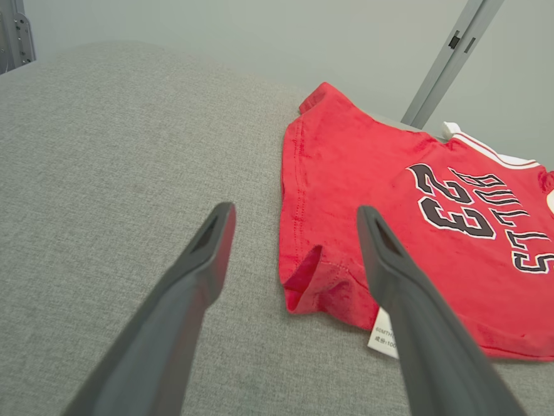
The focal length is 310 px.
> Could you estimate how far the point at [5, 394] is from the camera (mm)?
Somewhere near 129 mm.
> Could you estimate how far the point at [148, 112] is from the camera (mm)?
Somewhere near 281 mm.
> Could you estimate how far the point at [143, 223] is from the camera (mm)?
Somewhere near 196 mm.
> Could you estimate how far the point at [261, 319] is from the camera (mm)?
Somewhere near 176 mm.
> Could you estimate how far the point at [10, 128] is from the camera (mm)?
Somewhere near 225 mm.
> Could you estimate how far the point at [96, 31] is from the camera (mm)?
Somewhere near 664 mm.
